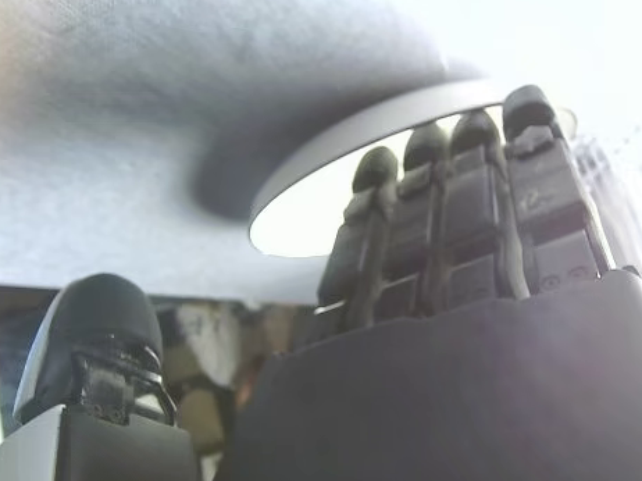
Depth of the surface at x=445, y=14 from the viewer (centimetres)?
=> About 16.5 centimetres.
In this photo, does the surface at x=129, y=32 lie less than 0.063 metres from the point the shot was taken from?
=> nope
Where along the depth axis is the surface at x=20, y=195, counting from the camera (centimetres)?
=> The depth is 20.5 centimetres.
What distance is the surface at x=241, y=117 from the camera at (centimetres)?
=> I'd say 19.3 centimetres.
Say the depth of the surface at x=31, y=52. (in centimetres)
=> It's 13.4 centimetres away.
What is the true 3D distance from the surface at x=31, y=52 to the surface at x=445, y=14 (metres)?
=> Roughly 0.132 metres in a straight line.
